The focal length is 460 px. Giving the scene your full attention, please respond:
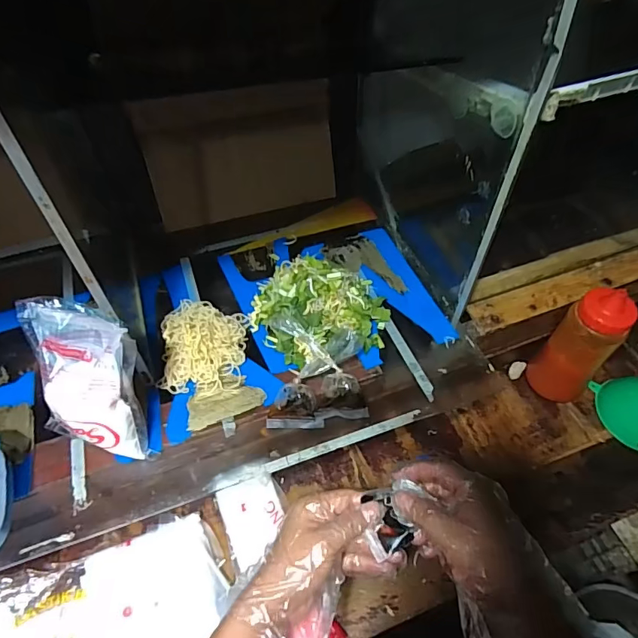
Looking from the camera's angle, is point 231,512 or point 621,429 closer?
point 231,512

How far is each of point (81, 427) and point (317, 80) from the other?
1.688 feet

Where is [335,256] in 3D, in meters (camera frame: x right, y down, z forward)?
(0.024, -0.088, 0.650)

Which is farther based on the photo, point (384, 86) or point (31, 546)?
point (384, 86)

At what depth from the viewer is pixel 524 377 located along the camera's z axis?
0.669 m

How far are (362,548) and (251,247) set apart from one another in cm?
42.4

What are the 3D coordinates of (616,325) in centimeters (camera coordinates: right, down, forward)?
(33.5, 0.7, 51.8)

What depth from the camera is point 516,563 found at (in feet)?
1.130

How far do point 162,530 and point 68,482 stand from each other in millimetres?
126

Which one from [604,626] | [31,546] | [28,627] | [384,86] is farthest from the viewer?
[604,626]

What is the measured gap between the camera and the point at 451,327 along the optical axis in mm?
568

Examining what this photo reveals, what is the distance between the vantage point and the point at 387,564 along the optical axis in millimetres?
407

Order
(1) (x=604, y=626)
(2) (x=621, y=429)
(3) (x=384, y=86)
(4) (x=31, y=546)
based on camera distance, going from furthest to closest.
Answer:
(1) (x=604, y=626), (3) (x=384, y=86), (2) (x=621, y=429), (4) (x=31, y=546)

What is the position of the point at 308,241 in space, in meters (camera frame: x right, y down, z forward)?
(-0.015, -0.115, 0.678)

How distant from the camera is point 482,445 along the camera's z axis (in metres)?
0.612

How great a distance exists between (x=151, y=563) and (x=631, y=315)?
0.603 meters

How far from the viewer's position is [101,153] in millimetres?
583

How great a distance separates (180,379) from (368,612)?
32.7 cm

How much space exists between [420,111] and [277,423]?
1.837 feet

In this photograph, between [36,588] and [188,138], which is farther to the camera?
[188,138]

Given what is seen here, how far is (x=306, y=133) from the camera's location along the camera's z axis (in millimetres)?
672

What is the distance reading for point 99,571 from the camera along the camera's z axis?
0.512 m

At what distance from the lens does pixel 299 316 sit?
1.741ft
